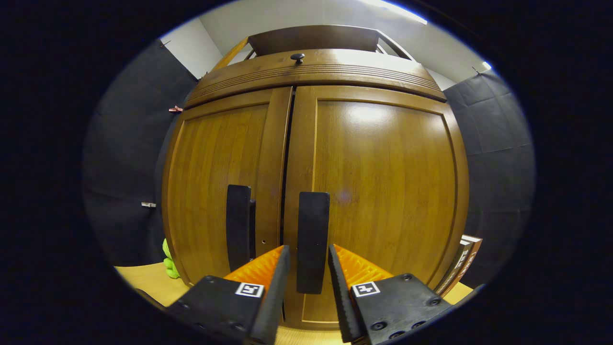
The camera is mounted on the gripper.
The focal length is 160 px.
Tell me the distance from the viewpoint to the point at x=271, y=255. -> About 11.4 cm
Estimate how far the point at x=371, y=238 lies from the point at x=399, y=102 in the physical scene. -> About 22.3 cm
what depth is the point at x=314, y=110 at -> About 19.9 cm
